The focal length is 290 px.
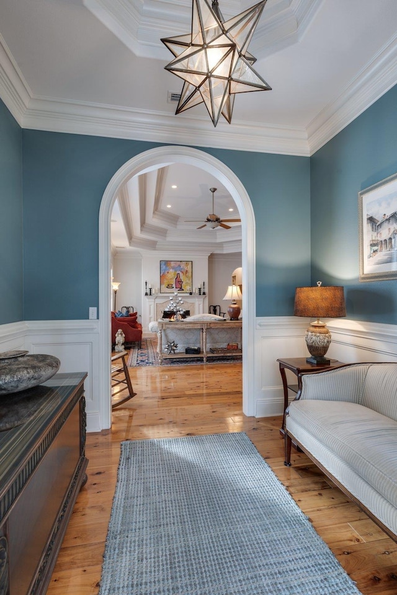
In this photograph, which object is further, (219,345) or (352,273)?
(219,345)

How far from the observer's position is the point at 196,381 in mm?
4316

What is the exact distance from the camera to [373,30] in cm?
196

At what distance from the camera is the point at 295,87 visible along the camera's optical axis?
2.52 m

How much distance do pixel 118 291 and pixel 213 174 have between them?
24.5 ft

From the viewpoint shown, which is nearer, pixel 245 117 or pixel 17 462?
pixel 17 462

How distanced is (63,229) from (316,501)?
2957 millimetres

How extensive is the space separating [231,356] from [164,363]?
4.61 ft

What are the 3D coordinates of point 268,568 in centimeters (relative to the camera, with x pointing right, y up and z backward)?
(33, -127, -134)

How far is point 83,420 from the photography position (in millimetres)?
1913

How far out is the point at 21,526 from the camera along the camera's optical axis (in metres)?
0.94

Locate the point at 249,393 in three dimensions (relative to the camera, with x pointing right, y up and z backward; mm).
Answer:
(549, -1028, -3072)

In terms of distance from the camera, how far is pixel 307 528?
156 cm

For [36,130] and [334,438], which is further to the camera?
[36,130]

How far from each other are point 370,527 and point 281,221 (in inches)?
105

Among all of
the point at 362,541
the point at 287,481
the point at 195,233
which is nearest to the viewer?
the point at 362,541

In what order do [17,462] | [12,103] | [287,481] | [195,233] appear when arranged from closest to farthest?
[17,462] → [287,481] → [12,103] → [195,233]

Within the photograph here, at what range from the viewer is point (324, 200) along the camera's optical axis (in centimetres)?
301

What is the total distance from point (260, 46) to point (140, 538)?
10.8 ft

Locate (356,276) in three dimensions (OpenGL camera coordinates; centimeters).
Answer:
(141, 19, -255)

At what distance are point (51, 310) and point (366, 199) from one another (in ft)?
9.78

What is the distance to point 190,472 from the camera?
6.81 ft

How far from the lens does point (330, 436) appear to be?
1.61 metres
